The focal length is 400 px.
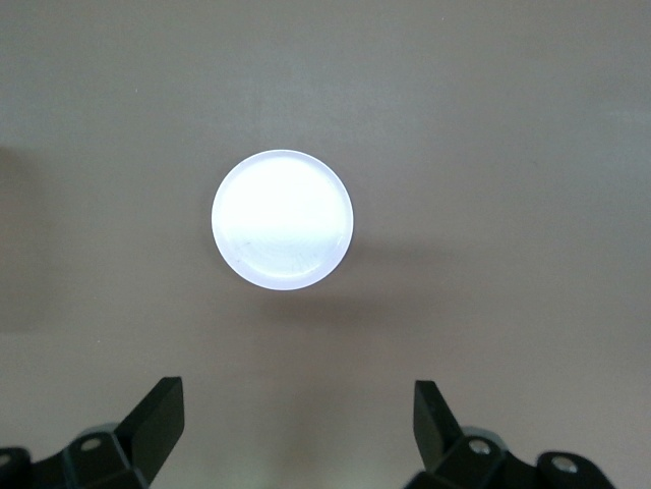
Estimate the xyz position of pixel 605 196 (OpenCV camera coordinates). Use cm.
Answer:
(38.1, -6.9, 53.5)

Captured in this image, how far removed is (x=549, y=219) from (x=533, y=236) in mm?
32

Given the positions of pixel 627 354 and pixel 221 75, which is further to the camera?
pixel 627 354

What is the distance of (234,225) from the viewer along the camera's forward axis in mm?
525

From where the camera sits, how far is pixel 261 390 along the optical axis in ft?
1.89

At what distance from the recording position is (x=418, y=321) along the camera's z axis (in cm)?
56.2

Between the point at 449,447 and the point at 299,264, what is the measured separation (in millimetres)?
434

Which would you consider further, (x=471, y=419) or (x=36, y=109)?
(x=471, y=419)

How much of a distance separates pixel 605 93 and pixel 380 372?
0.48 m

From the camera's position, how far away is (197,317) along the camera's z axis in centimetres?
55.4

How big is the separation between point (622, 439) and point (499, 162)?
47.5 cm

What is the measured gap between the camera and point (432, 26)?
1.608 feet

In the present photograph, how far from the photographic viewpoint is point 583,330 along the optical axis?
1.870 ft

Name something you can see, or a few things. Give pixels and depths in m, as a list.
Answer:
- round white plate (283, 219): 0.526 m

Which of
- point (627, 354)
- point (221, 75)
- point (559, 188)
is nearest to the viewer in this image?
point (221, 75)

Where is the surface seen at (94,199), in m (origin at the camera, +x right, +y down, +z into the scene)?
(-0.311, -0.062, 0.520)

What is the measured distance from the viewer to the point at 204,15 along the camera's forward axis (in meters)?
0.48

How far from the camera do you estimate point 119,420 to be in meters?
0.58
